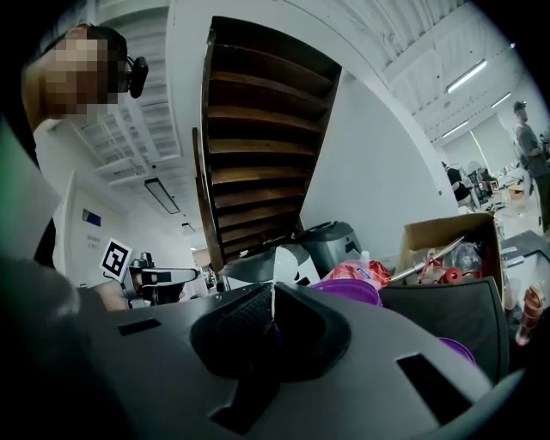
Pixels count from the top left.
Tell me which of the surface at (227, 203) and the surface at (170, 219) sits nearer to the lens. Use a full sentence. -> Of the surface at (227, 203) and the surface at (170, 219), the lower depth value goes to the surface at (227, 203).
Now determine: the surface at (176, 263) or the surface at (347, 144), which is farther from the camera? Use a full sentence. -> Comparing the surface at (176, 263) with the surface at (347, 144), the object at greater depth is the surface at (176, 263).
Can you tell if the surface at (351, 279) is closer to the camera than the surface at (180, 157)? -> Yes
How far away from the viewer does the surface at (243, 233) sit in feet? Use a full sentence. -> The distance between the lens and the surface at (243, 233) is 5.8 ft.
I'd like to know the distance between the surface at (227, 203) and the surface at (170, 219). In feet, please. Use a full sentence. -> As the crow flies, the surface at (227, 203) to the surface at (170, 219) is 10.3 ft.
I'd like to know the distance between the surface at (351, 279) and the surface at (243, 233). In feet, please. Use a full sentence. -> Taking depth into account, the surface at (351, 279) and the surface at (243, 233) are 5.4 ft apart.
